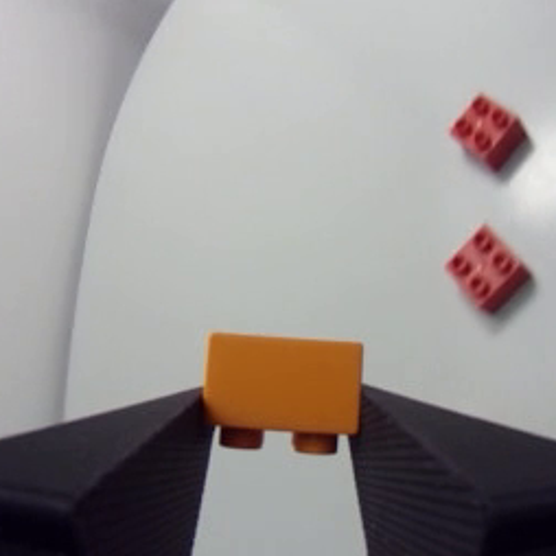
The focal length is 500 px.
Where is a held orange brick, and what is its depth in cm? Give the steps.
Location: (283, 381)
Edges: (278, 430), (285, 338)
Span in pixels = √((285 - 278)² + (430 - 338)²) = 92 px
Actual span ≈ 1.9 cm
Distance = focal length × actual span / span in pixels = 500 × 1.9 / 92 = 10.3 cm
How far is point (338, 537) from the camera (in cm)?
25.7
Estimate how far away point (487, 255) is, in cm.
23.0
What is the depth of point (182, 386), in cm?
39.9
